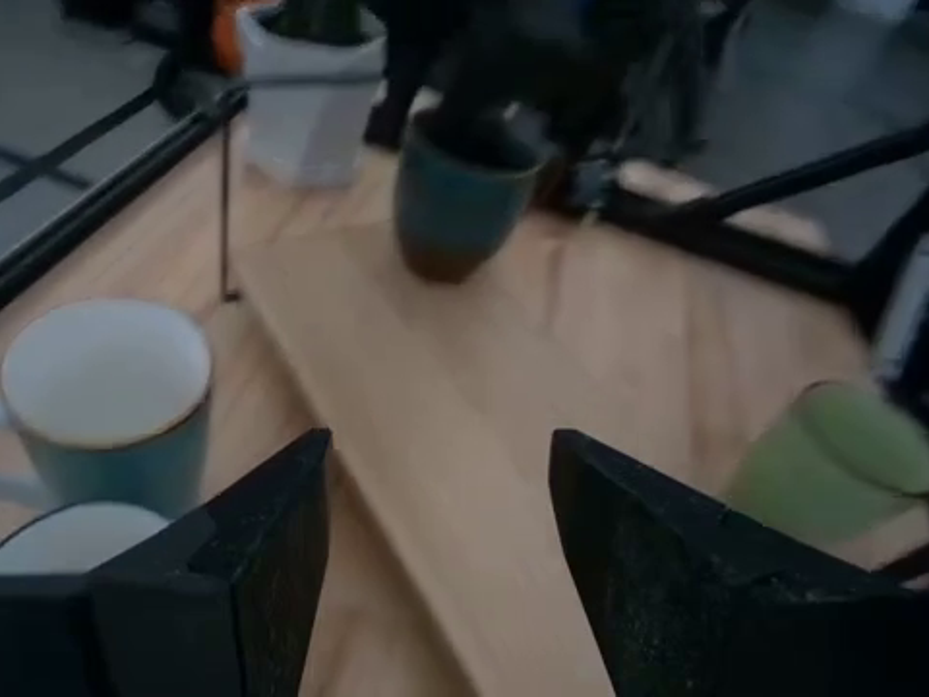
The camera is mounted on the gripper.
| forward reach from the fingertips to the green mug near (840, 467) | 0.230 meters |
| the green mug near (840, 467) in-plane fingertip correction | 0.255 meters to the right; 0.135 meters down |
